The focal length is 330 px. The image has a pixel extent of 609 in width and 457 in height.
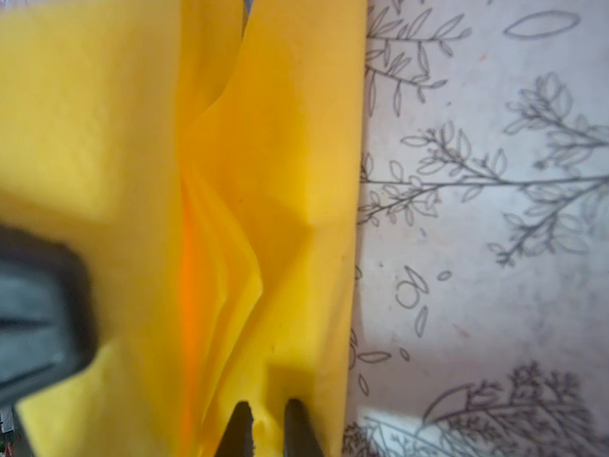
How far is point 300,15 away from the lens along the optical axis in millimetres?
91

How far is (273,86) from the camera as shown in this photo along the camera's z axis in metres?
0.09

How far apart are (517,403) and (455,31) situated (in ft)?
0.25

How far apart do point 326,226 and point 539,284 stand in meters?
0.05

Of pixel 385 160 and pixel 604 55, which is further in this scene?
pixel 385 160

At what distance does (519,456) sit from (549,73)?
0.07m

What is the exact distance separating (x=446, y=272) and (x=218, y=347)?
66 mm

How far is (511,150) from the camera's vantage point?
7.4 cm

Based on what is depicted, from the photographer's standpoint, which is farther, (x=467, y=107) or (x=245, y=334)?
(x=245, y=334)

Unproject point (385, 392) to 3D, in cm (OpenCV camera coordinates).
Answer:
(2.0, 4.0, 8.9)

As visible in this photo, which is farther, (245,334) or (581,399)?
(245,334)

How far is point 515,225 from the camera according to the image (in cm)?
7.4

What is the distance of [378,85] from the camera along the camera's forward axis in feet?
0.30

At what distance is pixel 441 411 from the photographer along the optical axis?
81 mm

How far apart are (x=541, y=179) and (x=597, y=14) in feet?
0.09

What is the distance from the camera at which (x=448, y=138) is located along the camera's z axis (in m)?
0.08

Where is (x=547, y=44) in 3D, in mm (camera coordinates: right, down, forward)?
(47, -33, 71)

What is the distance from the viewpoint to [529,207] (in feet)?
0.24

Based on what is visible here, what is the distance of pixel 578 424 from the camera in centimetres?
6.8

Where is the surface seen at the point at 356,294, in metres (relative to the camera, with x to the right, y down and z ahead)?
(0.014, 0.017, 0.094)

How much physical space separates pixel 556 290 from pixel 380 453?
0.06m
